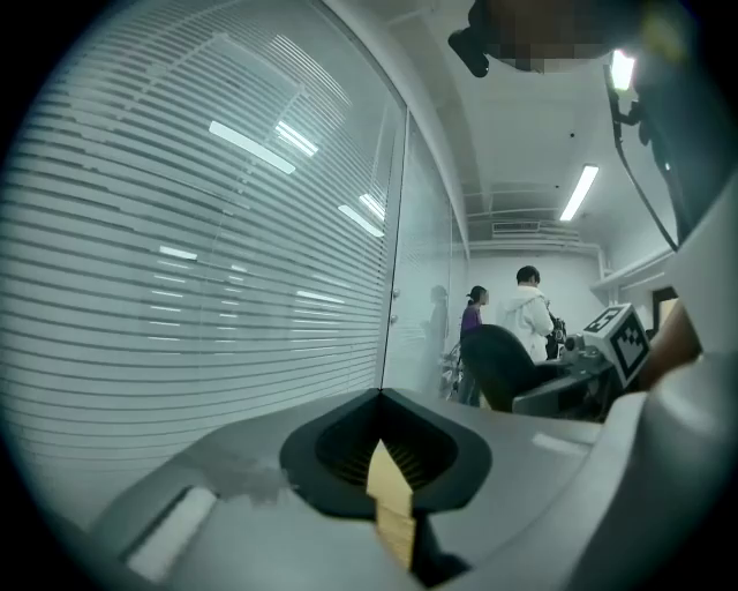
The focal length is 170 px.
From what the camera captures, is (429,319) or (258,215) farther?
(429,319)

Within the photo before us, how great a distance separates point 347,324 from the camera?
48.9cm

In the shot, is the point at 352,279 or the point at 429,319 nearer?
the point at 352,279

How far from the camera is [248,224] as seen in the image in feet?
0.888

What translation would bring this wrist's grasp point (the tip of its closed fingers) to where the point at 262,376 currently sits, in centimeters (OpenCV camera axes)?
(-22.2, 10.7, 18.2)

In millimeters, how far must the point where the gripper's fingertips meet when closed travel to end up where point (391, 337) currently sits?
590

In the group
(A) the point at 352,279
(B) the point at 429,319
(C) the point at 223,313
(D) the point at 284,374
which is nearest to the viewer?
(C) the point at 223,313

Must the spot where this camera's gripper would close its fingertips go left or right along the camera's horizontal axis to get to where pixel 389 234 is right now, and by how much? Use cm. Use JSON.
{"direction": "right", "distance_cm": 6.4}

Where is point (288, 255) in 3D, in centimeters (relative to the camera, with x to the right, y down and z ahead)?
(-17.4, -8.5, 34.5)

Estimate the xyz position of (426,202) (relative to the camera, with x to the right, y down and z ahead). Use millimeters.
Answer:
(358, -607, 1028)

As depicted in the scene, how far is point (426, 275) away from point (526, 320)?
939 millimetres

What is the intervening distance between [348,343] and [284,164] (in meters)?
0.488

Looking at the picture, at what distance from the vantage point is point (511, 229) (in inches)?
100.48

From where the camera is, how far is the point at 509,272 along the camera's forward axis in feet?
9.882

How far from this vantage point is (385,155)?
649mm

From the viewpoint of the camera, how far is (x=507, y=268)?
302.9cm

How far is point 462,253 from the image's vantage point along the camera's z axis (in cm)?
260.1

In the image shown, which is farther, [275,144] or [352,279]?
[352,279]

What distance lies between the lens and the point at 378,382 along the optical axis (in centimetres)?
61.6

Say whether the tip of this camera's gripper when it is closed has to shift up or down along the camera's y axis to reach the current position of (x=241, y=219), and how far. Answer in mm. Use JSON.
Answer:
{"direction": "up", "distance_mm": 192}

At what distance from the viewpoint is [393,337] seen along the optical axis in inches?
27.56

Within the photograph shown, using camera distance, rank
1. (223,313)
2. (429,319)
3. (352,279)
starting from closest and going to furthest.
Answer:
(223,313) < (352,279) < (429,319)

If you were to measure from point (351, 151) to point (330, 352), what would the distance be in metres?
0.630

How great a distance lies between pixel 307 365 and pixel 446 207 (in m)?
1.826

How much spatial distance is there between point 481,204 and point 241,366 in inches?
150.75

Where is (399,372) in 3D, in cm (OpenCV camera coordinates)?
(13.1, 35.3, 75.8)

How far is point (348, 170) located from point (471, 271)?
11.927ft
